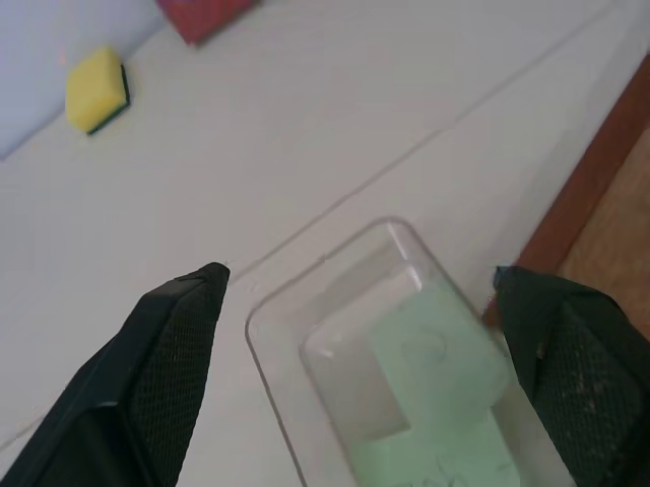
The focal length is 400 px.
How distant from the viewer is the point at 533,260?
20.0 centimetres

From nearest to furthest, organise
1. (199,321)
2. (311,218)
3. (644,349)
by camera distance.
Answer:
(644,349), (199,321), (311,218)

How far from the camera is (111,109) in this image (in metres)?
0.464

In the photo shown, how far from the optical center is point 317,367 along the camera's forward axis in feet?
0.766

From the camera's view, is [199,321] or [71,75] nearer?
[199,321]

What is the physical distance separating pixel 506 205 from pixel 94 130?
471mm

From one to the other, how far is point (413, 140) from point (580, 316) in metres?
0.224

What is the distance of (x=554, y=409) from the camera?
0.076 m

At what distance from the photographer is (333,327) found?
9.42 inches

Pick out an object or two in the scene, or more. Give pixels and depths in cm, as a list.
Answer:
- yellow sponge [95,89]: 45.5 cm

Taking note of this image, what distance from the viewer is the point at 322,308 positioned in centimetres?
24.6

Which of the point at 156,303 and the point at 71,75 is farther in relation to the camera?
the point at 71,75

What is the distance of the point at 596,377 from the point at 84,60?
0.596 metres

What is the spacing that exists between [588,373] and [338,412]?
172mm

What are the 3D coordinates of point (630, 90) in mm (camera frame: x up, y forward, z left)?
(81, 206, -159)

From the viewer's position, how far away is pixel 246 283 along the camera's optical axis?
0.281 metres

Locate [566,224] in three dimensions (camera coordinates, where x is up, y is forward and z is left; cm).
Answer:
(1.0, 19.9, -12.1)

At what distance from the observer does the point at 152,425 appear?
0.204ft
